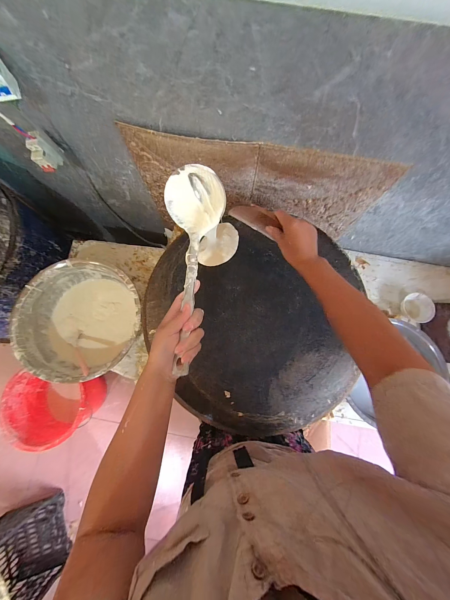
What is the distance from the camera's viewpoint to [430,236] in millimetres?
745

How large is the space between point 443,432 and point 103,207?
114.1cm

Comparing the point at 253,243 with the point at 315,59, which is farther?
the point at 253,243

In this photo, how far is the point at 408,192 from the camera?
0.596 meters

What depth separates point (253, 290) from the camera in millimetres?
562

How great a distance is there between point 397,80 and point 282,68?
7.30 inches

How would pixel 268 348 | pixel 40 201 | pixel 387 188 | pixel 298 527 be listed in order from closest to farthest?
1. pixel 298 527
2. pixel 268 348
3. pixel 387 188
4. pixel 40 201

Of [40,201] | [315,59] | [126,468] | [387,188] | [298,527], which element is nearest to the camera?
[298,527]

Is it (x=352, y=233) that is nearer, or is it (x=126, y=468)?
(x=126, y=468)

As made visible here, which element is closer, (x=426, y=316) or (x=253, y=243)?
(x=253, y=243)

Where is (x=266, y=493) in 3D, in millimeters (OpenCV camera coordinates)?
(49, 231, 273)

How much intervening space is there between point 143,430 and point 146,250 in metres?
0.713

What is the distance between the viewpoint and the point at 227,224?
1.892 ft

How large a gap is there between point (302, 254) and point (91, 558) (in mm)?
531

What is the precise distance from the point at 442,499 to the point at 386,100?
0.560 m

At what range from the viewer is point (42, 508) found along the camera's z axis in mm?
1176

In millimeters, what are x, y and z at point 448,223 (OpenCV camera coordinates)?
(661, -227, 678)

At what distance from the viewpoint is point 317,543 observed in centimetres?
20.9

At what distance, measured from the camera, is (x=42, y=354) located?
2.522 ft

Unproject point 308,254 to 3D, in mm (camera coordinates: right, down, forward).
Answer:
(164, -89, 449)

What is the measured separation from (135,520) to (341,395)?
0.445 meters

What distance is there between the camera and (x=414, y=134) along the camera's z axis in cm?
44.6

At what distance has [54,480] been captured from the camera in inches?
48.32
